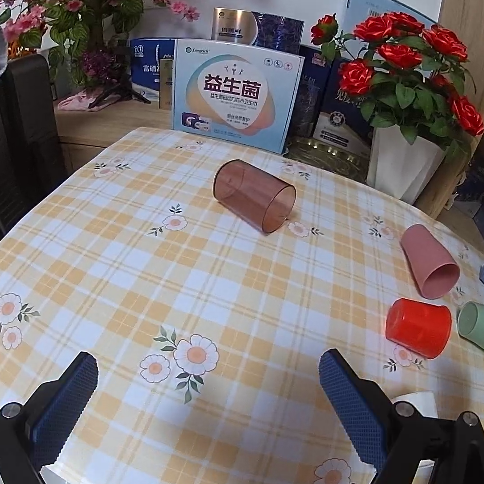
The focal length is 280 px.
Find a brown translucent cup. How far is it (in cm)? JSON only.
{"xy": [259, 197], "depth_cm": 30.9}
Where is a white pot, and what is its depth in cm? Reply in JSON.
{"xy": [403, 167], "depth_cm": 40.1}
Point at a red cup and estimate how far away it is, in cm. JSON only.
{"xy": [418, 326], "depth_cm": 22.4}
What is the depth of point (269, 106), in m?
0.493
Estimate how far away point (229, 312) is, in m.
0.271
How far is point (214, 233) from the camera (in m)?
0.340
